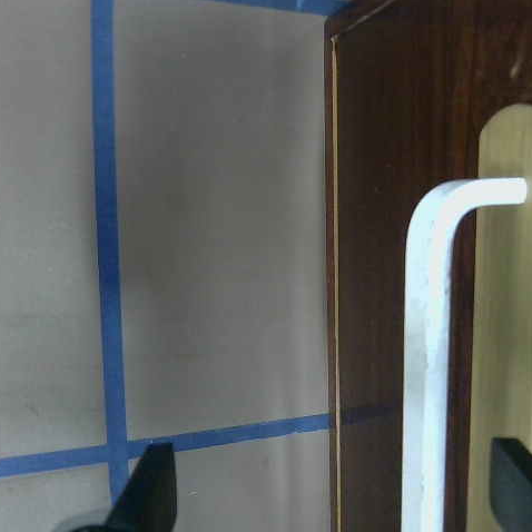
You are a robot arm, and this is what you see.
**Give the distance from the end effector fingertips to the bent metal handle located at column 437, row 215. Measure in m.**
Estimated at 0.079 m.

